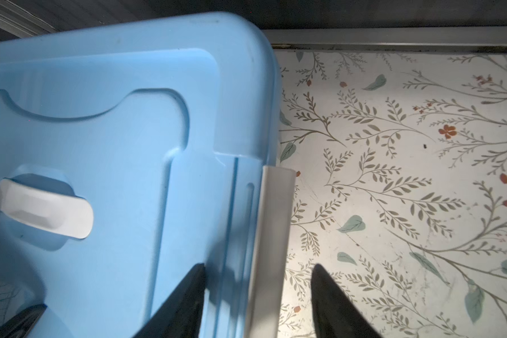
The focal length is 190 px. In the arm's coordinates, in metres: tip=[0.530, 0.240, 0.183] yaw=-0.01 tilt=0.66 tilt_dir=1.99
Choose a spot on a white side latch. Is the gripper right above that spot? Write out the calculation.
White side latch: pixel (273, 235)
Spot straight below the gripper: (256, 274)
Offset right in the picture ≈ 0.010 m
Offset up in the picture ≈ 0.019 m
Picture right, in the arm's axes = (cos(yaw), sin(yaw)) = (cos(-0.01), sin(-0.01)) = (1.000, -0.010)
Picture up, in the arm's axes = (-sin(yaw), cos(yaw)) = (0.010, 1.000)
Move = offset right · picture right + offset up · picture up = 0.010 · (1.000, -0.010) + 0.019 · (0.010, 1.000) = (0.010, 0.019) m
Target = tip + move = (0.530, 0.240) + (0.010, 0.019) = (0.540, 0.259) m
Distance to move = √(0.010² + 0.019²) = 0.021 m
Lined up (within 0.02 m)? 0.021 ≥ 0.02, so no
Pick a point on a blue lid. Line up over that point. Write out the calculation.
Blue lid: pixel (114, 132)
Spot straight below the gripper: (256, 274)
Offset right in the picture ≈ -0.088 m
Offset up in the picture ≈ 0.072 m
Picture right, in the arm's axes = (cos(yaw), sin(yaw)) = (cos(-0.01), sin(-0.01)) = (1.000, -0.010)
Picture up, in the arm's axes = (-sin(yaw), cos(yaw)) = (0.010, 1.000)
Move = offset right · picture right + offset up · picture up = -0.088 · (1.000, -0.010) + 0.072 · (0.010, 1.000) = (-0.087, 0.073) m
Target = tip + move = (0.530, 0.240) + (-0.087, 0.073) = (0.443, 0.313) m
Distance to move = √((-0.087)² + 0.073²) = 0.114 m
Lined up before the move (within 0.02 m)? 0.114 ≥ 0.02, so no
